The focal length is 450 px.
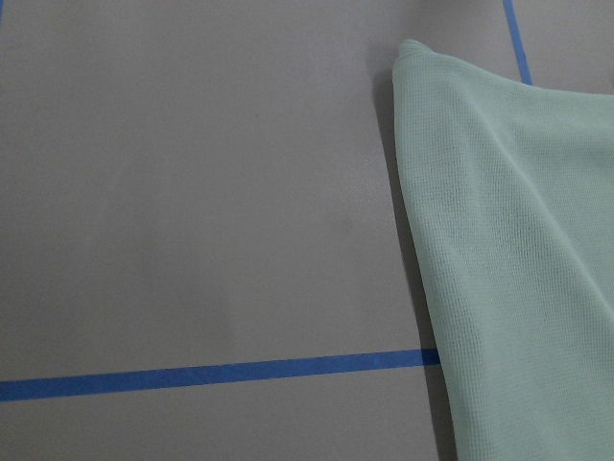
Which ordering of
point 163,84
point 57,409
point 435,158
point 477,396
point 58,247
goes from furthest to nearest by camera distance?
point 435,158 → point 163,84 → point 477,396 → point 58,247 → point 57,409

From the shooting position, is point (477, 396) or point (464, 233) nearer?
point (477, 396)

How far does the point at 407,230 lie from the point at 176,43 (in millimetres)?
204

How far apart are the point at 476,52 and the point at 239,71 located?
201 mm

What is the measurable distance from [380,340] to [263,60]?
20.9 cm

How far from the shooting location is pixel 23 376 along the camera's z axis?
0.23m

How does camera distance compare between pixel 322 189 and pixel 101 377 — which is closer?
pixel 101 377

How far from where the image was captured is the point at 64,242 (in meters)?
0.25

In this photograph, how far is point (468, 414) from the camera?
0.27 meters

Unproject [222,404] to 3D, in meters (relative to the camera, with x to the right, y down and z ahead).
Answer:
(-0.047, 0.095, 0.247)

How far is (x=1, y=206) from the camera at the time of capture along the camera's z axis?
25.0 centimetres

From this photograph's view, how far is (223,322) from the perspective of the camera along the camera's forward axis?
0.853 feet

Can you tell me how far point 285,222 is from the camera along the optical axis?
28.7 cm

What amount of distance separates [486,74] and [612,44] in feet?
0.54

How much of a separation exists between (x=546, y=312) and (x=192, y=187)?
0.25 meters

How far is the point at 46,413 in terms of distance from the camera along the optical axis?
0.744ft

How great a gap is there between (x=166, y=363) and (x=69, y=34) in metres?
0.22

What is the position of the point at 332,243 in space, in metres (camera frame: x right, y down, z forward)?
(0.016, 0.007, 0.290)

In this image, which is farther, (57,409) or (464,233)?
(464,233)

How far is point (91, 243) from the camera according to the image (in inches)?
10.06

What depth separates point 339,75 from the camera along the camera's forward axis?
331 millimetres

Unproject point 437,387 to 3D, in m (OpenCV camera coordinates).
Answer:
(0.082, 0.097, 0.279)

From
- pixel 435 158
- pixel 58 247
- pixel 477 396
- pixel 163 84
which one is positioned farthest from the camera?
pixel 435 158
